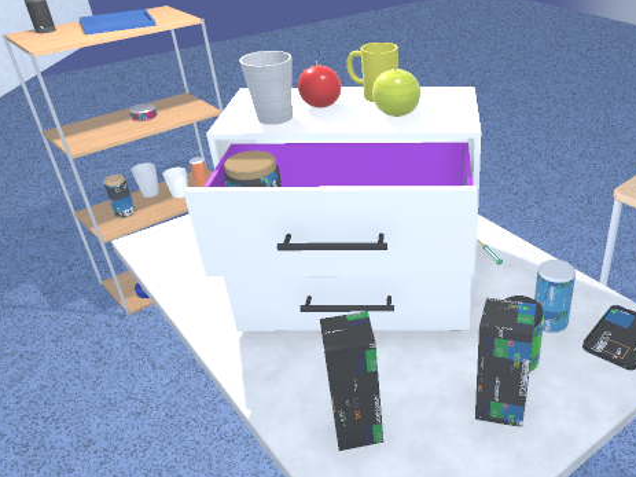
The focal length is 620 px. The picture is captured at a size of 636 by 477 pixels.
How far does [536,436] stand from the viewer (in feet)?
2.895

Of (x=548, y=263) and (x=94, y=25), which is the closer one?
(x=548, y=263)

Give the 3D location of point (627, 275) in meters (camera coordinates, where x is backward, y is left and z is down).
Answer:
(-2.292, -1.223, 0.147)

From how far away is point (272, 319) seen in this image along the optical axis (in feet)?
3.714

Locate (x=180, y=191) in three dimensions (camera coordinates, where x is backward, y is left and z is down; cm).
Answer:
(-248.0, 50.3, -17.3)

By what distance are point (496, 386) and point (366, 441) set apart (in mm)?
210

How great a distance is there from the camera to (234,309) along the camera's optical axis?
3.715 feet

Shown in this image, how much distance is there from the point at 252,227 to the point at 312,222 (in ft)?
0.299

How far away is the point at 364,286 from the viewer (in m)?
1.060

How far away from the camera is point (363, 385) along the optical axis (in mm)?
850

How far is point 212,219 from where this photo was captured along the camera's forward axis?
0.956 m

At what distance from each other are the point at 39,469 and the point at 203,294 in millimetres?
996

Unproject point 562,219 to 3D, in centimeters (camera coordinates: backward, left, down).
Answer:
(-268.4, -110.9, -8.9)

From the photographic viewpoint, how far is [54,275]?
9.019 ft

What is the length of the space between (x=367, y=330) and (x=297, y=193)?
0.734 feet

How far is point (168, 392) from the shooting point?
209.8cm

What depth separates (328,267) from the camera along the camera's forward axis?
0.972 meters

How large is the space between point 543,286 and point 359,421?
396mm

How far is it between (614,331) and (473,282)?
0.902 feet
